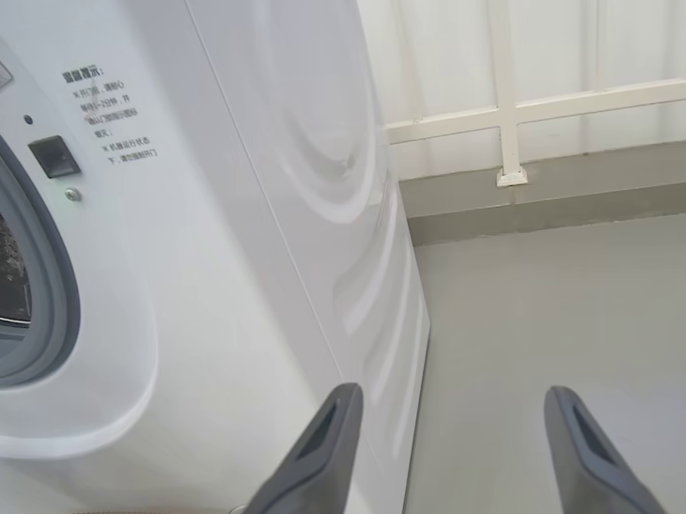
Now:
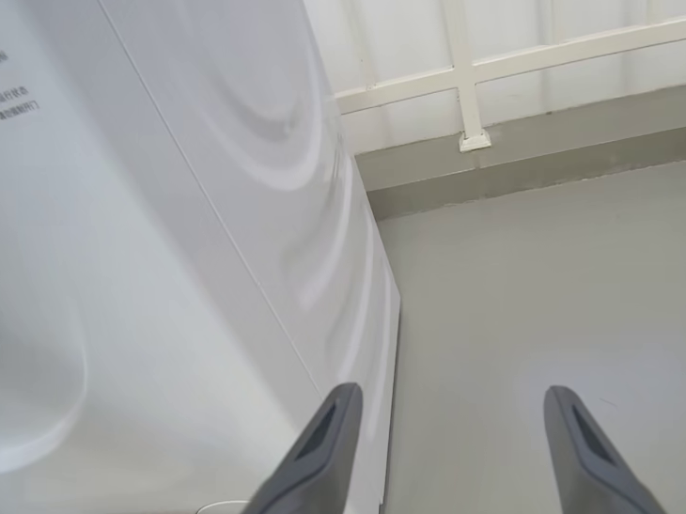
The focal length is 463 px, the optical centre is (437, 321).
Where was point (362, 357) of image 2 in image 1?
[393, 377]
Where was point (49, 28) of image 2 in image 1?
[174, 92]
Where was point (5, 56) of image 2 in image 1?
[135, 112]
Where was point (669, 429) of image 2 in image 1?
[683, 475]
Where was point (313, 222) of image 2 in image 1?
[361, 252]
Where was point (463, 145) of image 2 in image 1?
[501, 180]
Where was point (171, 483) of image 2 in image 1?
[211, 482]
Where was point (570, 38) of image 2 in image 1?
[611, 87]
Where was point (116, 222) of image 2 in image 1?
[205, 251]
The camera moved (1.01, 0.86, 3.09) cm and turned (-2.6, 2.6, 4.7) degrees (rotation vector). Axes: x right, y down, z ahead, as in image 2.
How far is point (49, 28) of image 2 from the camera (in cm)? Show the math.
In image 1: (174, 92)
Lens distortion: too large to triangulate
Depth by eye ≈ 17.6 cm
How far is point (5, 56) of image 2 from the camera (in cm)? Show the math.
In image 1: (135, 112)
Lens distortion: too large to triangulate
Depth by eye ≈ 17.5 cm
